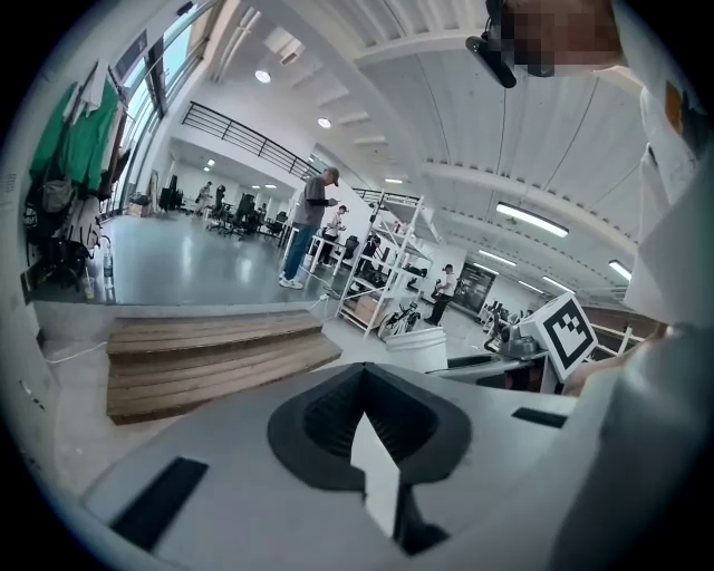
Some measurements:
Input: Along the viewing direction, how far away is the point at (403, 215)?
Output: 2.45m
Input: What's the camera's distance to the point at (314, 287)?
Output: 2.53m
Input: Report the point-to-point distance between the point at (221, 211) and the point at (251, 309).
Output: 3.55m
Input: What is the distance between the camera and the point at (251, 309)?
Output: 1.37m
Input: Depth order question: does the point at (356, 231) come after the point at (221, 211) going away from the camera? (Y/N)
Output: Y
